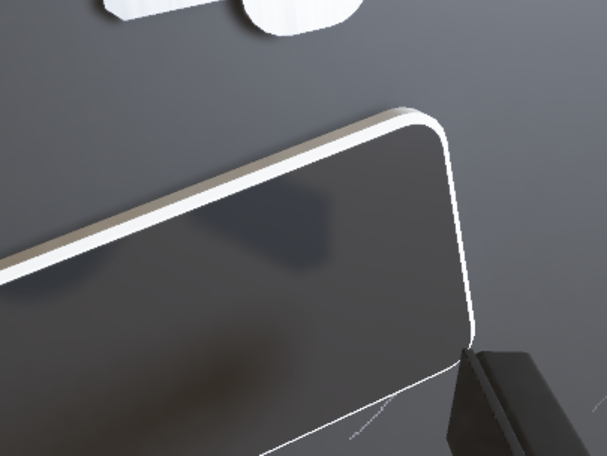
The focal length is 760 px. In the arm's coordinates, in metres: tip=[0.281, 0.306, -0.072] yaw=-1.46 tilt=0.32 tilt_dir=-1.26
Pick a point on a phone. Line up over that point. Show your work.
Phone: at (189, 311)
Spot straight below the gripper: (185, 327)
Gap right in the picture: about 0.000 m
Gap up in the picture: about 0.004 m
Picture right, in the arm's axes = (cos(yaw), sin(yaw)) = (cos(-1.46), sin(-1.46)) = (0.111, -0.994)
Picture up, in the arm's axes = (-sin(yaw), cos(yaw)) = (0.994, 0.111)
Move = gap right * picture right + gap up * picture up = 0.000 * (0.111, -0.994) + 0.004 * (0.994, 0.111) = (0.004, 0.000) m
Target = tip + move = (0.281, 0.306) + (0.004, 0.000) = (0.285, 0.306) m
Length of the move = sqrt(0.004^2 + 0.000^2) = 0.004 m
Already lined up (within 0.02 m)? 0.004 < 0.02, so yes
